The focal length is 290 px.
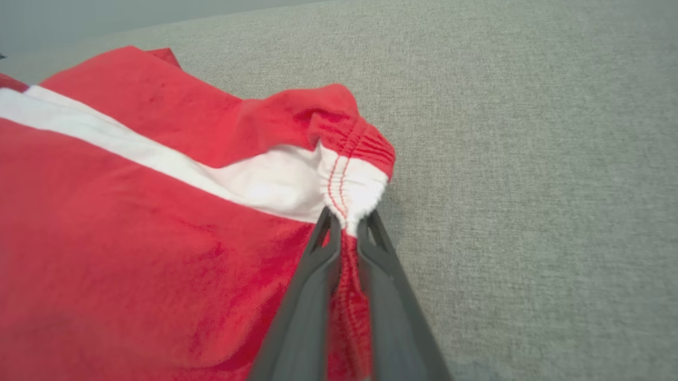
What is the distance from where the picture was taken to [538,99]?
15.1 cm

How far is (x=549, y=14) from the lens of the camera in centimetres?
19.1

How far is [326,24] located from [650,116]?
0.21 m

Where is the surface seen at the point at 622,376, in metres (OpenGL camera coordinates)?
(0.095, -0.062, -0.091)

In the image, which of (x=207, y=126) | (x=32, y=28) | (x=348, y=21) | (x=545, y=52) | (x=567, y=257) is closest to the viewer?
(x=567, y=257)

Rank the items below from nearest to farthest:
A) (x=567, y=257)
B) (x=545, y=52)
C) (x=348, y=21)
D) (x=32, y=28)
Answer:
(x=567, y=257) < (x=545, y=52) < (x=348, y=21) < (x=32, y=28)

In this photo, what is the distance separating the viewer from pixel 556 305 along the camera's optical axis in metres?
0.10

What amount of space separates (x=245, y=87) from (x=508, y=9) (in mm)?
199

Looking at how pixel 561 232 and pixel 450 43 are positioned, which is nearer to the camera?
pixel 561 232

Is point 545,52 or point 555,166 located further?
point 545,52

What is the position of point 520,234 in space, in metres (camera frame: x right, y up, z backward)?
(0.076, -0.018, -0.119)

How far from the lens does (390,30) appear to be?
0.21 metres

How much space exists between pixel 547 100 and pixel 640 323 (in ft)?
0.36

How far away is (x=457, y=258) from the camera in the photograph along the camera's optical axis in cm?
11.8

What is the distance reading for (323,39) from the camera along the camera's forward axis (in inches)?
8.45

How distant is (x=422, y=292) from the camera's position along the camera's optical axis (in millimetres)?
114

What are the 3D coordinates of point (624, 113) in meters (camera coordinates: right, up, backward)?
(0.144, 0.039, -0.139)

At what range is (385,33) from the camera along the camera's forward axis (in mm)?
207

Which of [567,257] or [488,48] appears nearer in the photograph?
[567,257]

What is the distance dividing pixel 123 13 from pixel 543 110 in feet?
2.65

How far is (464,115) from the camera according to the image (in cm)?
15.3

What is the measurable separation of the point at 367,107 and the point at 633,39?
0.17 m

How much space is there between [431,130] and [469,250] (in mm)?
65
